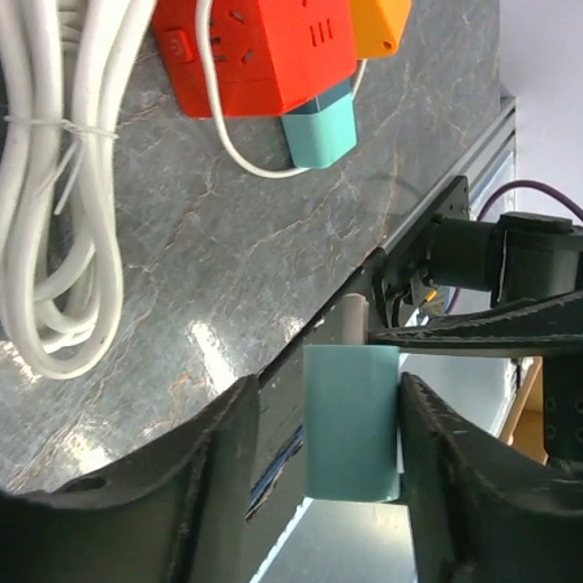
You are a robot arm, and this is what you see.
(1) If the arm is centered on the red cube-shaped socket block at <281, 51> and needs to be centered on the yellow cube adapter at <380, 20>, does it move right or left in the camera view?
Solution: Right.
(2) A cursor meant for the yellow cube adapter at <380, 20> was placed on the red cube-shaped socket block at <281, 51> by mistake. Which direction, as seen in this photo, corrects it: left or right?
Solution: Right.
